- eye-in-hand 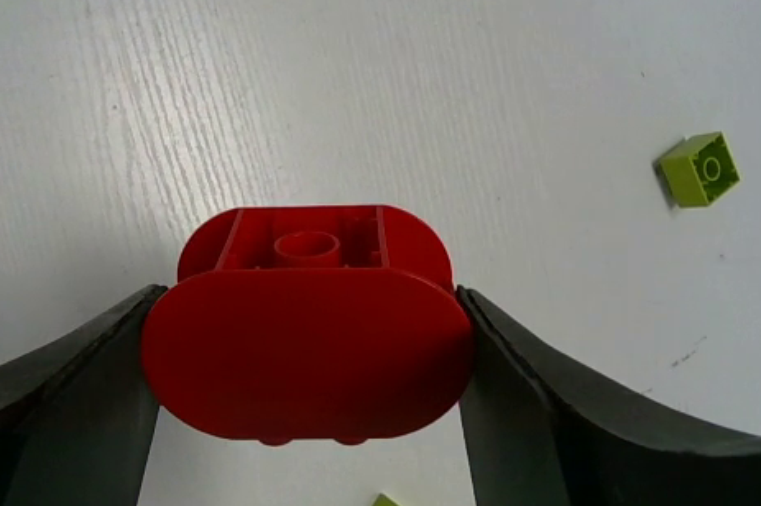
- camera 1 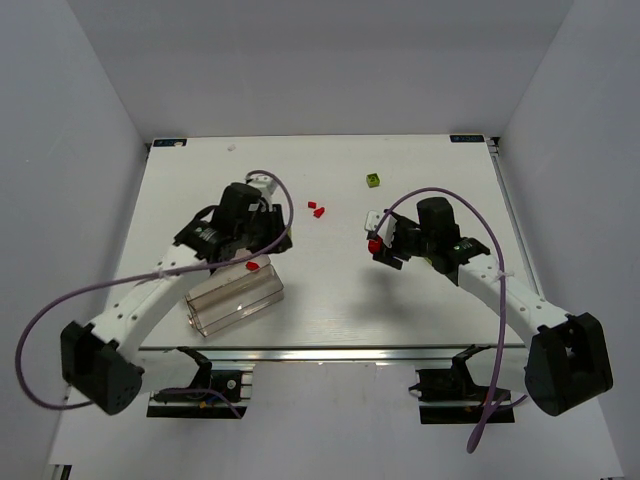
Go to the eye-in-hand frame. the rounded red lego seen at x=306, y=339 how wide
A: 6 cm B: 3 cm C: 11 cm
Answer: A
